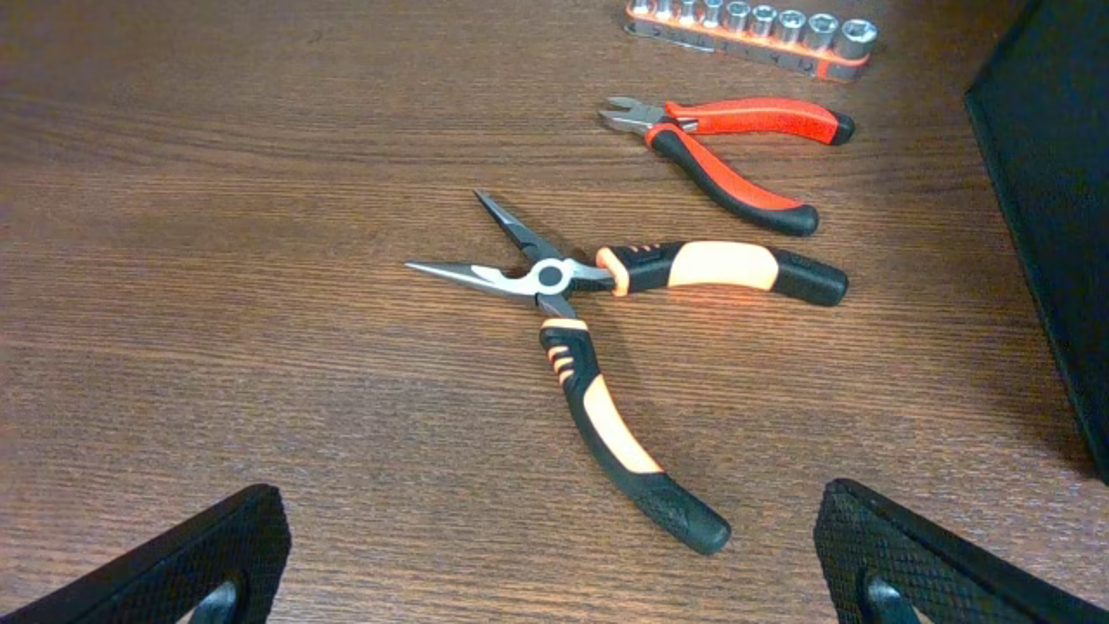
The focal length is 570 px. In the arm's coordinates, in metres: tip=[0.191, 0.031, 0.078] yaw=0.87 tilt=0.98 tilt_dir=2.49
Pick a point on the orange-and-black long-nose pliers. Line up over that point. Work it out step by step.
Orange-and-black long-nose pliers: at (633, 269)
Spot straight below the gripper: (574, 570)
Gap right in the image ≈ 0.023 m
Gap up in the image ≈ 0.101 m
Image right, in the arm's axes = (cos(yaw), sin(yaw)) = (cos(0.87), sin(0.87)) = (0.645, 0.764)
Image up, in the arm's axes = (-sin(yaw), cos(yaw)) = (-0.764, 0.645)
Move = gap right × image right + gap up × image up = 0.023 × (0.645, 0.764) + 0.101 × (-0.764, 0.645) = (-0.062, 0.083) m
New position = tip + move = (0.191, 0.031) + (-0.062, 0.083) = (0.129, 0.114) m
Distance to move = √((-0.062)² + 0.083²) = 0.104 m
Already lined up (within 0.02 m)? 0.104 ≥ 0.02, so no
